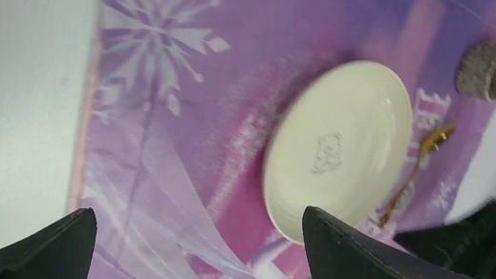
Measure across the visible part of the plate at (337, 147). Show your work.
True size ≈ 19.7 cm
Opposite edges: (275, 226), (400, 80)
Size in pixels = √((400 - 275)² + (226 - 80)²) = 192 px
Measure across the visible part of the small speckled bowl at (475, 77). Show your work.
True size ≈ 6.3 cm
Opposite edges: (475, 44), (475, 96)
Size in pixels = 96 - 44 = 52 px
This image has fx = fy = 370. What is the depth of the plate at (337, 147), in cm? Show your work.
Depth = focal length · true size / size in pixels = 370 · 19.7 / 192 = 38.0 cm
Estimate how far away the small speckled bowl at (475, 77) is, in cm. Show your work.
Depth = focal length · true size / size in pixels = 370 · 6.3 / 52 = 44.8 cm
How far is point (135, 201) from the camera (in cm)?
31.8
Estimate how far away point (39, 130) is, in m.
0.263
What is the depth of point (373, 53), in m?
0.378
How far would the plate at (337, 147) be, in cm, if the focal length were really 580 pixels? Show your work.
Depth = focal length · true size / size in pixels = 580 · 19.7 / 192 = 59.5 cm
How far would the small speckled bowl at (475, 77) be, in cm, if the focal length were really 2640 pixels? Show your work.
Depth = focal length · true size / size in pixels = 2640 · 6.3 / 52 = 319.8 cm
